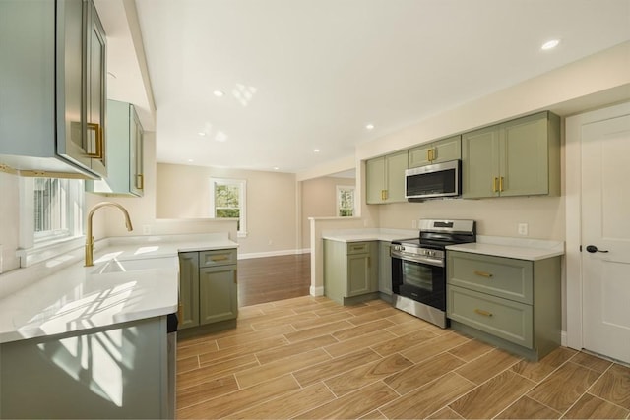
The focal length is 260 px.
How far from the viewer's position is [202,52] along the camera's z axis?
197cm

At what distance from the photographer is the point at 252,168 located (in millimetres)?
6938

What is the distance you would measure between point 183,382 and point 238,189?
18.0 ft

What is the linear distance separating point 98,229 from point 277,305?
2.17 m

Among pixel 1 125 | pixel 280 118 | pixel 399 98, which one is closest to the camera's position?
pixel 1 125

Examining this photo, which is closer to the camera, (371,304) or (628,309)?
(628,309)

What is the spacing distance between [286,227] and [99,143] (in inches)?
254

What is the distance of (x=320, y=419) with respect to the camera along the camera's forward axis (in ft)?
5.19

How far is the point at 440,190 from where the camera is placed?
310 centimetres

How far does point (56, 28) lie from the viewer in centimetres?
88

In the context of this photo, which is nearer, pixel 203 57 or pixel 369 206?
pixel 203 57

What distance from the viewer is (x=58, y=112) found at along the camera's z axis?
2.82 ft

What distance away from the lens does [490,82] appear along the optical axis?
239 centimetres

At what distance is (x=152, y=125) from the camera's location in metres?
2.92

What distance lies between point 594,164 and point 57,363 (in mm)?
3742

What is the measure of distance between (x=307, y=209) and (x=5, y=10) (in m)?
7.12

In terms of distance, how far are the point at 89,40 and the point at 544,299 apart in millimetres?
3560

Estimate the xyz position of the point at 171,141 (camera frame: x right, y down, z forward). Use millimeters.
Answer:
(-2415, -1162, 4355)

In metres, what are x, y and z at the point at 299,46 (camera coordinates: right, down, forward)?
(-0.11, -1.20, 1.90)

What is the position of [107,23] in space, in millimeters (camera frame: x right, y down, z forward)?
(-1091, -985, 1360)

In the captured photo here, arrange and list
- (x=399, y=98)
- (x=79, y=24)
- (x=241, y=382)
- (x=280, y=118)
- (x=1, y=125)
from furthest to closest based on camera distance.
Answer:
1. (x=280, y=118)
2. (x=399, y=98)
3. (x=241, y=382)
4. (x=79, y=24)
5. (x=1, y=125)

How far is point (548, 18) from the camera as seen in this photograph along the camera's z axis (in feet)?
5.32

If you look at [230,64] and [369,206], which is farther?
[369,206]
